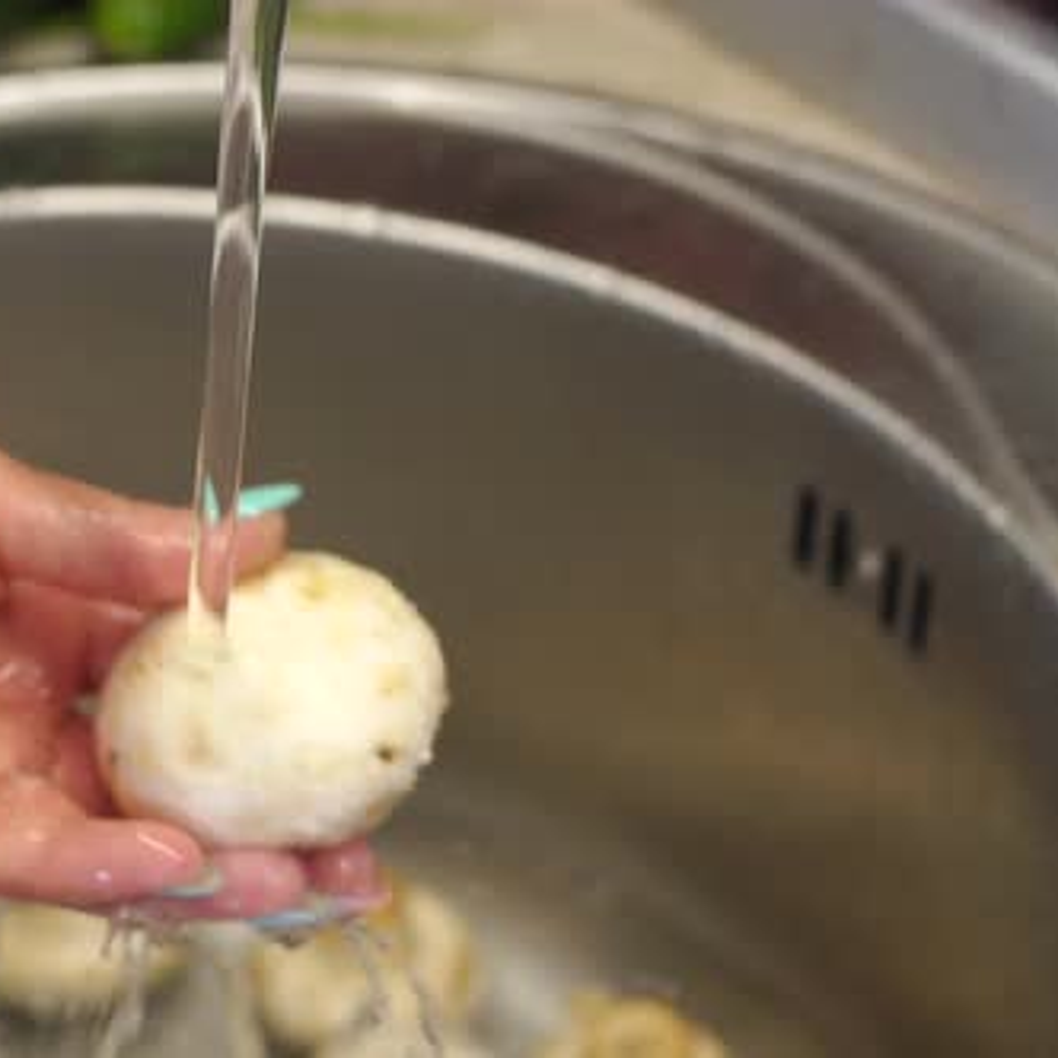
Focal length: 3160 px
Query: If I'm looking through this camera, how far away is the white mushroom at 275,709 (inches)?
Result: 20.7
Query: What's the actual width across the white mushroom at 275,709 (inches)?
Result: 2.4
